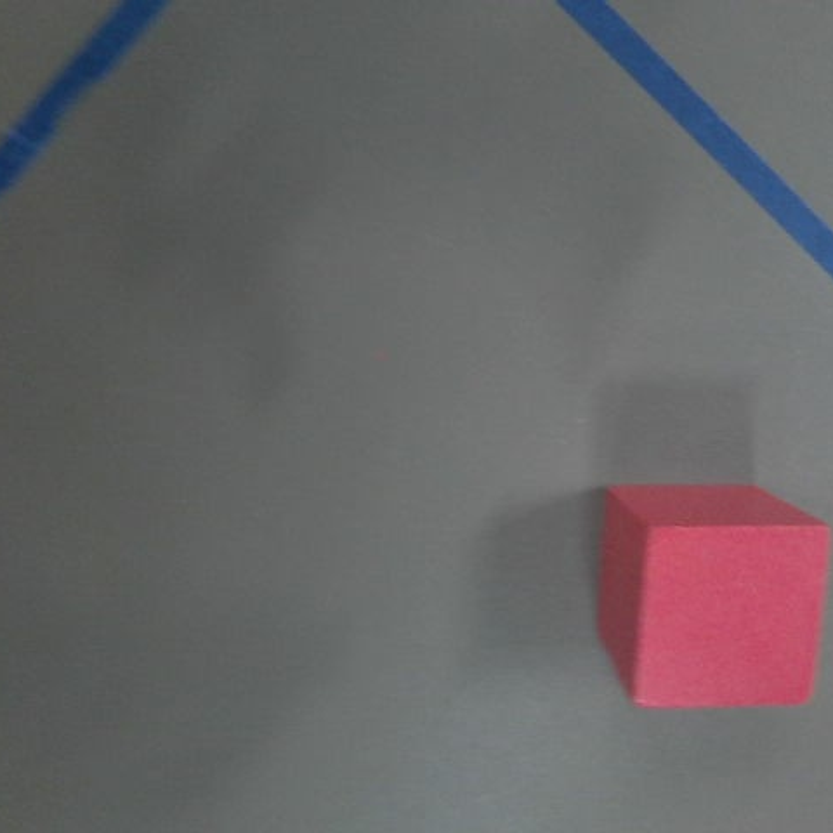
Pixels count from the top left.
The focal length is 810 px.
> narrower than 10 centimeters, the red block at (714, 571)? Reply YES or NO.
YES
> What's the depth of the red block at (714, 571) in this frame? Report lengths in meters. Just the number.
0.197
